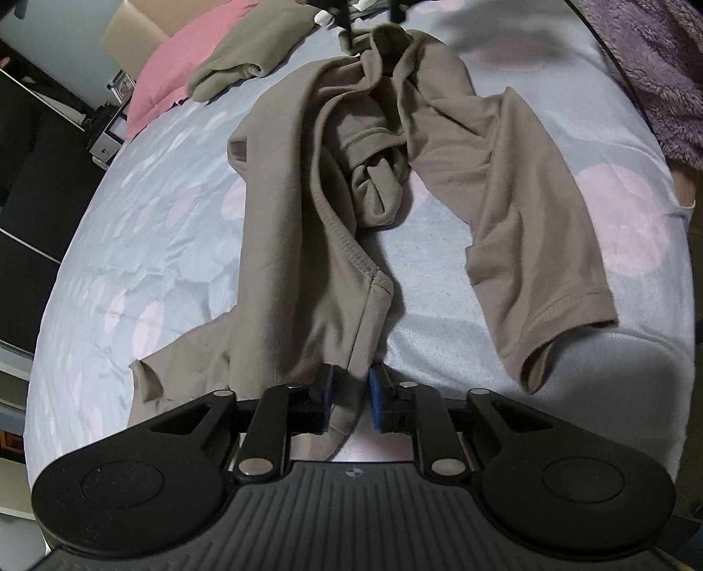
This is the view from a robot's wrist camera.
[INFO] closest between the surface at column 493, row 536 and the surface at column 537, row 213: The surface at column 493, row 536
[INFO] the surface at column 493, row 536 distance from the surface at column 517, row 257: 12.1 centimetres
[INFO] the surface at column 470, row 361 distance from viewpoint: 13.9 centimetres
[INFO] the surface at column 162, row 273 z distance from camera: 32.1 centimetres
[INFO] camera-to-surface at column 517, row 257 distance: 13.5 centimetres
